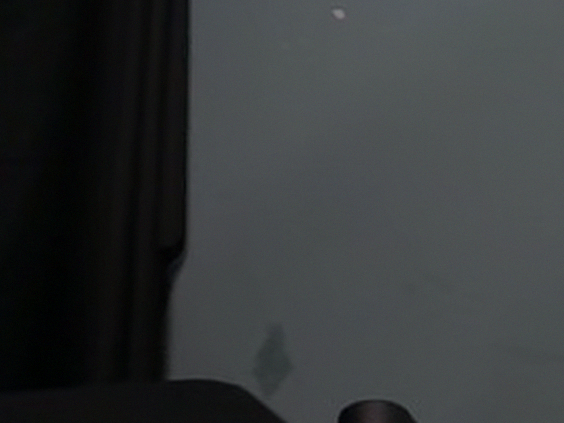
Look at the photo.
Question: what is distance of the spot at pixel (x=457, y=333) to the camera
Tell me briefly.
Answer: 22.1 inches or so.

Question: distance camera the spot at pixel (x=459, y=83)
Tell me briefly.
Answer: About 22.3 inches from the camera.

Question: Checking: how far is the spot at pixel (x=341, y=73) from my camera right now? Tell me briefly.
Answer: The camera is 26.9 inches from the spot at pixel (x=341, y=73).

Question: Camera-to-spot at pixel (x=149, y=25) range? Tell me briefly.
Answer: Estimated at 34.7 inches.

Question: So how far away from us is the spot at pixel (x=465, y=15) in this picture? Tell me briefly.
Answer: I'd estimate 22.2 inches.

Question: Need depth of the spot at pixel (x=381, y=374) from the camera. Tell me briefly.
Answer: It's 24.9 inches away.

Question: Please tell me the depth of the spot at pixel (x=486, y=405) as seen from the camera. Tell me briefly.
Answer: Somewhere near 21.0 inches.

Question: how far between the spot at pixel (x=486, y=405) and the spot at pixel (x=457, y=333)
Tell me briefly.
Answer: Looks like 2.2 inches.

